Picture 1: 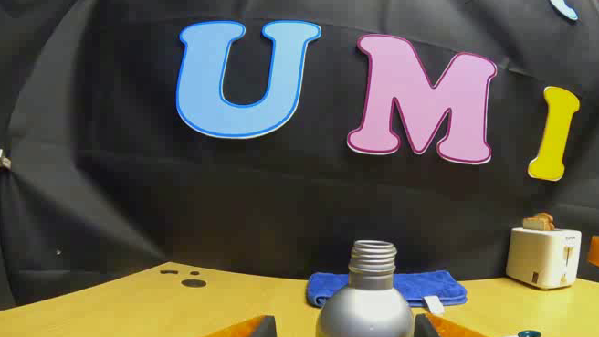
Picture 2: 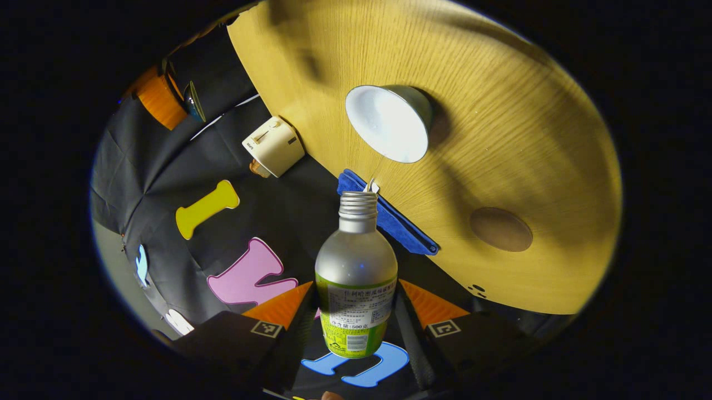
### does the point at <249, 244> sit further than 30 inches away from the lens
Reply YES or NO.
NO

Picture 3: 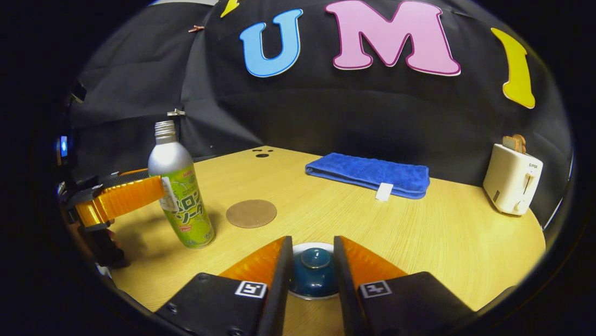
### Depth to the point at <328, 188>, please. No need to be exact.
Approx. 18 inches

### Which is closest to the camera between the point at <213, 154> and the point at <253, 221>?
The point at <253, 221>

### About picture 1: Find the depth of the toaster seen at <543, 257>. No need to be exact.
Approx. 18 inches

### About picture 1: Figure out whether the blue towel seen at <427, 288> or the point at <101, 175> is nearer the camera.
The blue towel seen at <427, 288>

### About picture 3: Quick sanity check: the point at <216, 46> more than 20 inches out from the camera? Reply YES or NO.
YES

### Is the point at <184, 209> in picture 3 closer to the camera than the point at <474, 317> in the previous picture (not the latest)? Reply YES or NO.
NO

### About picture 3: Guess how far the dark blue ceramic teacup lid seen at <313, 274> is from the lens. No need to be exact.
Approx. 4 inches

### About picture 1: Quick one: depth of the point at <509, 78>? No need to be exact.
Approx. 23 inches

